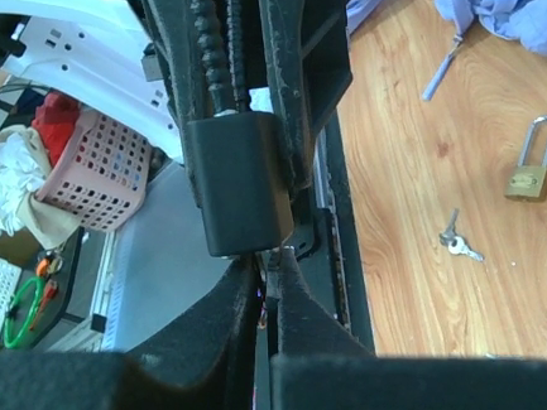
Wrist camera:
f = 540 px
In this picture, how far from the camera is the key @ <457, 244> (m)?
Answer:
0.447 metres
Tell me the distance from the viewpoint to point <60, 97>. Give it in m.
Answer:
0.968 metres
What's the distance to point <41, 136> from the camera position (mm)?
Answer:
967 millimetres
